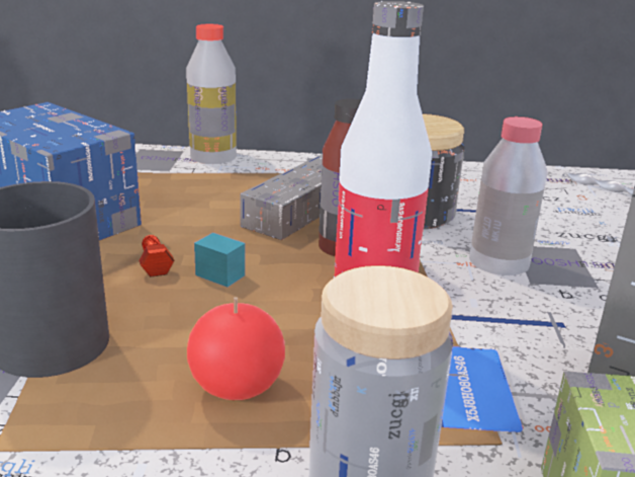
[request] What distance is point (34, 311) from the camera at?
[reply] About 0.435 m
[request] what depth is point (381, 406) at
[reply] About 0.293 m
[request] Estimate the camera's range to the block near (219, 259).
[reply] About 0.566 m
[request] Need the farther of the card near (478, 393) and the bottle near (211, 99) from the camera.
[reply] The bottle
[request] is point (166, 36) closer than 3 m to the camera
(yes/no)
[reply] Yes
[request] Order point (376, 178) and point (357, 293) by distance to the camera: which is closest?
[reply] Point (357, 293)
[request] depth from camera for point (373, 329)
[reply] About 0.281 m
